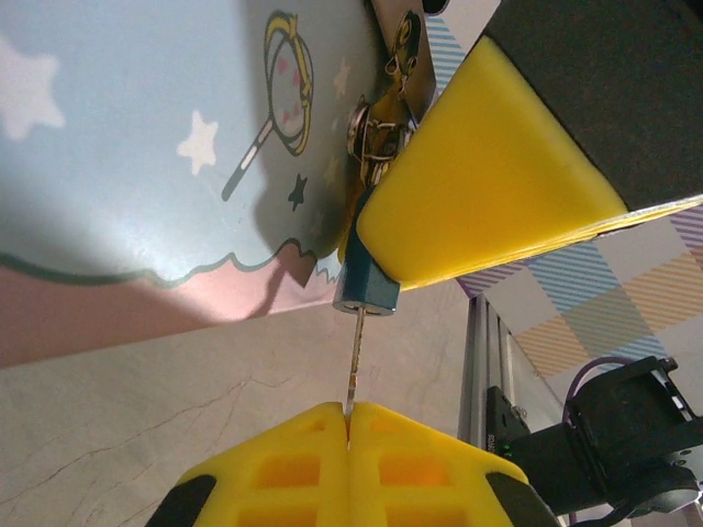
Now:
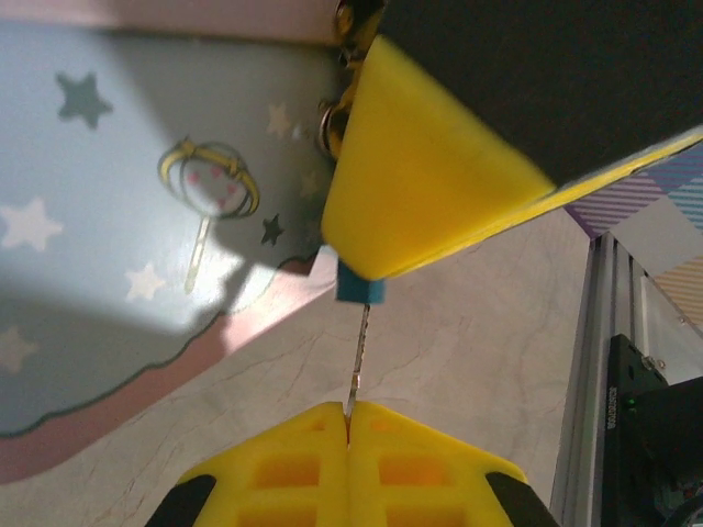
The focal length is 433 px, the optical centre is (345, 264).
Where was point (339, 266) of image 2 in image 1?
moved
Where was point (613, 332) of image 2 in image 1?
[488, 384]
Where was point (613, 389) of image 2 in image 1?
[491, 435]
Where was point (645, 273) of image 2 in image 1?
[509, 332]
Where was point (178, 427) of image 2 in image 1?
[98, 485]
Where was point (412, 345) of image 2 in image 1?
[331, 393]
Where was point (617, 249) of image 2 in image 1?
[489, 310]
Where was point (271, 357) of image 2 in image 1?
[200, 403]
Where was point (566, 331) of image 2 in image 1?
[454, 381]
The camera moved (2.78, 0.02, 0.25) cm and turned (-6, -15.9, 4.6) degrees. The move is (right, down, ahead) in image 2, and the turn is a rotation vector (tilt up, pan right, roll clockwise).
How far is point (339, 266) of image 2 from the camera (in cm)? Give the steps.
Same point in image 1: it moved, so can't triangulate
Depth by eye ≈ 9.4 cm
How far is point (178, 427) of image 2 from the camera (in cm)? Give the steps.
Same point in image 1: (98, 485)
Lens distortion: small
Without the rotation = (98, 485) rotated by (6, 15.9, -4.6) degrees = (259, 424)
Disparity in x = 259 - 178 = 81 px
Pixels from centre = 259 - 345 = -86 px
Depth = (focal length · move right - pixels from centre · move ahead) / disparity = (433 · 2.78 - (-86) · 0.25) / 81 = (1203.74 - (-21.5)) / 81 = 1225.24 / 81 = 15.1 cm
